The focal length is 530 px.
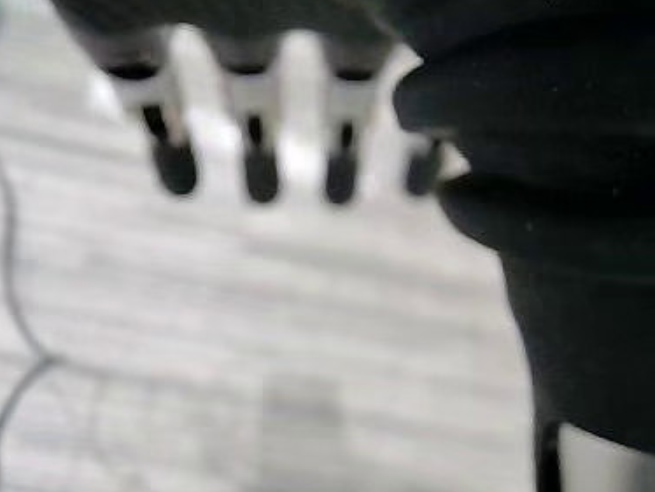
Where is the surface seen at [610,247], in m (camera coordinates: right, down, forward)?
(0.031, 0.000, 0.061)

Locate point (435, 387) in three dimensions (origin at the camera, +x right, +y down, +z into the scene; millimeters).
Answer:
(125, 164, 611)

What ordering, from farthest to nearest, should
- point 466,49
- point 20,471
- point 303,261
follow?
1. point 303,261
2. point 20,471
3. point 466,49

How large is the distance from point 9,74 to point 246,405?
0.506 meters

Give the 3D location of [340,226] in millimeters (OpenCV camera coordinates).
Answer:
(17, -23, 683)

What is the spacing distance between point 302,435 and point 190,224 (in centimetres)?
27.8

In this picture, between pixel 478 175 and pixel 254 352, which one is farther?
pixel 254 352

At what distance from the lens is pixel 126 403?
20.64 inches

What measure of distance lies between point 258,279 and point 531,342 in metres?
0.556

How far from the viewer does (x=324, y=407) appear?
0.571m

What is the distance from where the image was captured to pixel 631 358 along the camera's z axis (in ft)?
0.220

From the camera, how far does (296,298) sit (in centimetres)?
62.3

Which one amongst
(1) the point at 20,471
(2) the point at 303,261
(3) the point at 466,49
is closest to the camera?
(3) the point at 466,49

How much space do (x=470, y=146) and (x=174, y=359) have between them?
1.754 ft

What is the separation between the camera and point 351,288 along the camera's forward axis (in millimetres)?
647

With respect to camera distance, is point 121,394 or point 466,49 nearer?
point 466,49

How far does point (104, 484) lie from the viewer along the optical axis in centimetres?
48.6

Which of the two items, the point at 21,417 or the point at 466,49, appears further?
the point at 21,417

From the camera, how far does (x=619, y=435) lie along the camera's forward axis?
7.2 centimetres

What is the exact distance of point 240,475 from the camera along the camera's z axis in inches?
20.43

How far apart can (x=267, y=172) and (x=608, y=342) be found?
168 mm

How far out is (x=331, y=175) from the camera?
0.182 meters
